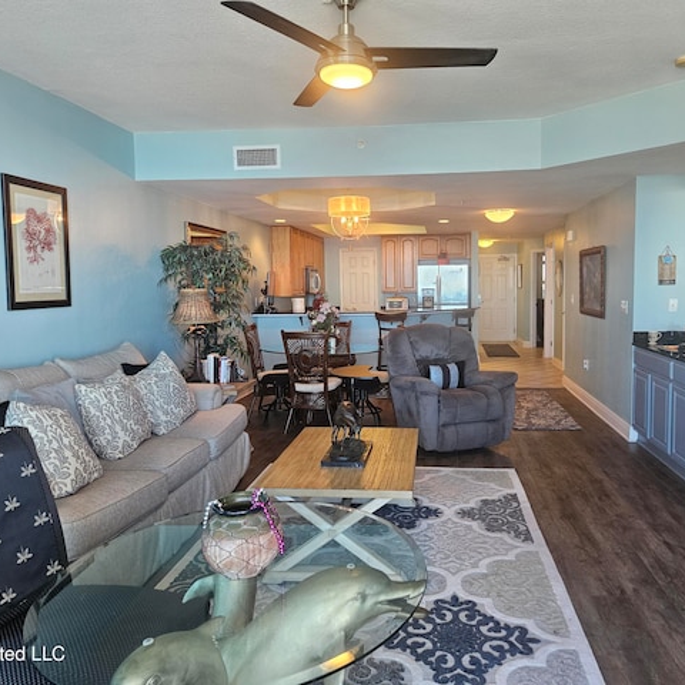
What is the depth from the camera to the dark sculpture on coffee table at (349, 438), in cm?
311.5
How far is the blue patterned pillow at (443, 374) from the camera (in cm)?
494.5
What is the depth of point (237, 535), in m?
1.373
